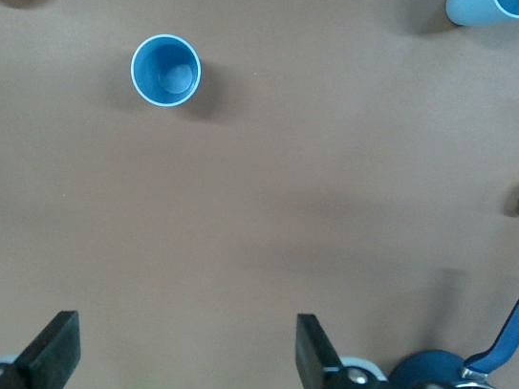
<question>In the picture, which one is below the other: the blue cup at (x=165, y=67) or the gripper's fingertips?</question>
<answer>The gripper's fingertips.</answer>
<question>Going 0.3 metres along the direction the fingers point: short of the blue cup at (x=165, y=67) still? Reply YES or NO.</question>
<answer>YES.</answer>
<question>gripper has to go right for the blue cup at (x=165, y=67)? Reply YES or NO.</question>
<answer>NO.</answer>
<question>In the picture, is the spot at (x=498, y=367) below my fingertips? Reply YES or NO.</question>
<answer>YES.</answer>
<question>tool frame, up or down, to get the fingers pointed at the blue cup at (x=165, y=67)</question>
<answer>Up.</answer>
